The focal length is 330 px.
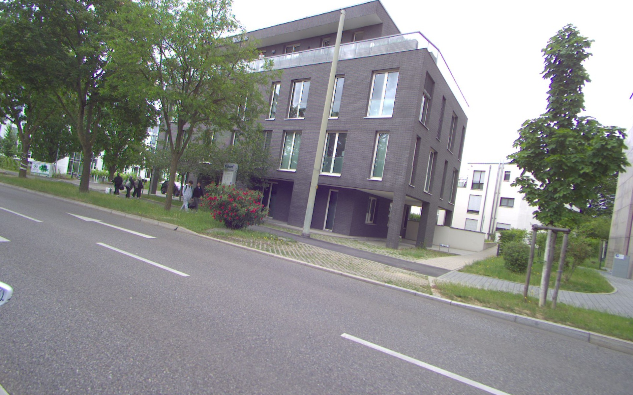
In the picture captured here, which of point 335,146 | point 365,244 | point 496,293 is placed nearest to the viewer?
point 496,293

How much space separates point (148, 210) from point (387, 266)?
9540 mm

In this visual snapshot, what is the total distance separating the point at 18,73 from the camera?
577 inches

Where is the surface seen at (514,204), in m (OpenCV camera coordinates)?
(21.66, -0.15, 35.86)

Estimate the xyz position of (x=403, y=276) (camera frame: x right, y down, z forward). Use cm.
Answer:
(231, 185, 886)

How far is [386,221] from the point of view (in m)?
24.8

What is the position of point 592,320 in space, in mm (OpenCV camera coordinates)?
(5096, 2034, 6043)

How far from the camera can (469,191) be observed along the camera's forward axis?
39.6 m

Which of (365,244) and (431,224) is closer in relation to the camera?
(365,244)

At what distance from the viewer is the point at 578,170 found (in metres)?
7.17

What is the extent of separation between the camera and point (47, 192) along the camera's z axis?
15846 mm

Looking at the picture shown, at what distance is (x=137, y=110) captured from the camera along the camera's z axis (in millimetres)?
15041

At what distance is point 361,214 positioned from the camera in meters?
21.4

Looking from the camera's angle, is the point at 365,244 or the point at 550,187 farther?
the point at 365,244

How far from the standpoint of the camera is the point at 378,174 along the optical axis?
1845 centimetres

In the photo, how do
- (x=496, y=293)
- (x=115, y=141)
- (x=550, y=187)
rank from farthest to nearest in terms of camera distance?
(x=115, y=141) → (x=496, y=293) → (x=550, y=187)

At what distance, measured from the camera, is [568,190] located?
6662mm

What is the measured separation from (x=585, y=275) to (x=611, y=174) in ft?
28.0

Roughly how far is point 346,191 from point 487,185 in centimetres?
2499

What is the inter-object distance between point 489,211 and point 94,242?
39288 millimetres

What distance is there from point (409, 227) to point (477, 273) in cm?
1750

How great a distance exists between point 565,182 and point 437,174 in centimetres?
1536

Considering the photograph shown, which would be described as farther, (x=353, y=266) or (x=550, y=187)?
(x=353, y=266)
